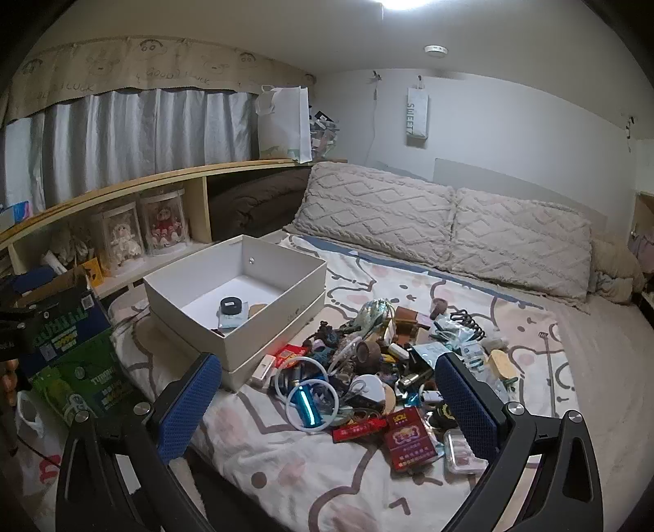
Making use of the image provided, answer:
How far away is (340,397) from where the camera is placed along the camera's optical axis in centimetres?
33.3

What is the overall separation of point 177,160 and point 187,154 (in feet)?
0.17

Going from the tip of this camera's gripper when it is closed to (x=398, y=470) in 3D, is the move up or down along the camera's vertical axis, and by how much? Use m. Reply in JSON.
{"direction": "down", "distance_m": 0.192}

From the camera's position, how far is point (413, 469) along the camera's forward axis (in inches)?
9.82

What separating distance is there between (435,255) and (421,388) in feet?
2.15

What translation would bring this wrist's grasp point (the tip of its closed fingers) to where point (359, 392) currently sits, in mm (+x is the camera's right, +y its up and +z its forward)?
(42, -120, 207)

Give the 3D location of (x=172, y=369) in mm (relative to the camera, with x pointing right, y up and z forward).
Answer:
(-276, -153, 367)

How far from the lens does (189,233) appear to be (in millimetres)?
847

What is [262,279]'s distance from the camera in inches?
25.75

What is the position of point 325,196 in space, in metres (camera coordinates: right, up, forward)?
(-0.016, 0.367, 1.039)

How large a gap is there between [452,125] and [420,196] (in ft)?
1.97

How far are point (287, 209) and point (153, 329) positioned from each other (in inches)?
29.91

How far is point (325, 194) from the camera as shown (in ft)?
3.41

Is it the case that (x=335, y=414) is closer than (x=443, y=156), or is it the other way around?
(x=335, y=414)

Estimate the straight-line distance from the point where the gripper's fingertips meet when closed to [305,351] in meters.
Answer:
0.31

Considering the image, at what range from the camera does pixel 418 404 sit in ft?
1.12

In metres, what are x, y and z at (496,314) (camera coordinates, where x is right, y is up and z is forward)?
(0.449, -0.086, 0.567)

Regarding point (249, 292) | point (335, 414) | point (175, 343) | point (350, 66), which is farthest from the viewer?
point (350, 66)

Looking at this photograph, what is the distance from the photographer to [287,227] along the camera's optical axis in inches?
42.34

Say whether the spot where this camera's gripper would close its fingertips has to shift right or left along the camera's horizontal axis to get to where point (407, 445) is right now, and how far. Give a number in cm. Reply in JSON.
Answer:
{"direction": "right", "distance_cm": 9.9}

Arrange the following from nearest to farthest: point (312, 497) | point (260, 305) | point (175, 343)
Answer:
point (312, 497)
point (175, 343)
point (260, 305)

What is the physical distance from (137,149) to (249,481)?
1117mm

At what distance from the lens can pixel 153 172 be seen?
2.605 ft

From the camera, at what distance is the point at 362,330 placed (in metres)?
0.46

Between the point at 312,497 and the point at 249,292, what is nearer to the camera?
the point at 312,497

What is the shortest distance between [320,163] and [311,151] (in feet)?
0.26
